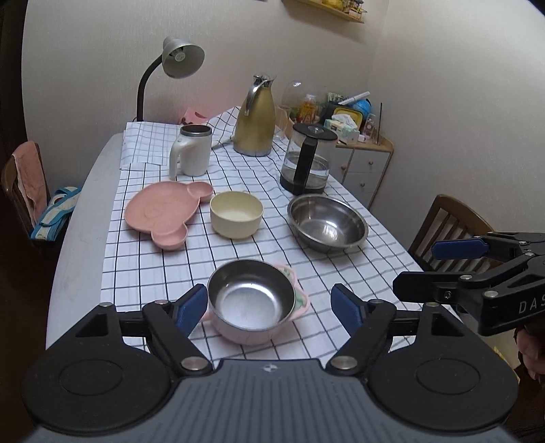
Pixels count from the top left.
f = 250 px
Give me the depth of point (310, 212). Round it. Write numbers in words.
sixty-two centimetres
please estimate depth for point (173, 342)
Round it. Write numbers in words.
seven centimetres
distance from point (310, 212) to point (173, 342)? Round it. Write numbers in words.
fifty-seven centimetres
